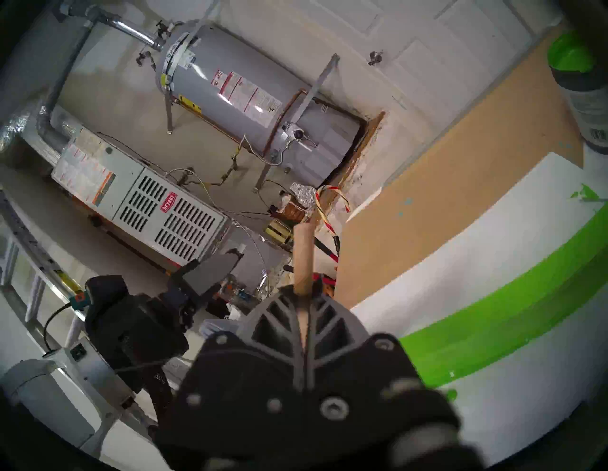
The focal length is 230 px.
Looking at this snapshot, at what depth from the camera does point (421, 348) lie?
0.471 feet

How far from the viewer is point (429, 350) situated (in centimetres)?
13.9

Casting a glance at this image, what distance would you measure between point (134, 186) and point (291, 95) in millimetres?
1095

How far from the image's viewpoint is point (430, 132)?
145.7 centimetres

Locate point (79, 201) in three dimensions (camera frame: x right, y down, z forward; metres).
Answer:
(-1.803, -0.227, 1.585)

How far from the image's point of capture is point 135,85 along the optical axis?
1741mm

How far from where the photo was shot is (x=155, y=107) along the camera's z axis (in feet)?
5.915

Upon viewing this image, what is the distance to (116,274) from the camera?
1.225 meters

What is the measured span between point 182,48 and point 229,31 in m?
0.464

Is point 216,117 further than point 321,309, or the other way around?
point 216,117

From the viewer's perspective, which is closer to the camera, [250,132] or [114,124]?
[250,132]

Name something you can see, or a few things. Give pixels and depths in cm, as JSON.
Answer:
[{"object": "handle", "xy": [302, 256], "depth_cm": 11.5}]

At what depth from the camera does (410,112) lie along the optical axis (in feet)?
4.650

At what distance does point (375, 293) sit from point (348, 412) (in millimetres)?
243

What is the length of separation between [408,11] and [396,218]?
1.173 meters

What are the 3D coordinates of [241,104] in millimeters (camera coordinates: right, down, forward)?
(-388, -820, 1440)

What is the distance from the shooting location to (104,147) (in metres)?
1.089

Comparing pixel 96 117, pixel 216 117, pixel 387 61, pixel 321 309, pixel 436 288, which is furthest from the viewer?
pixel 96 117
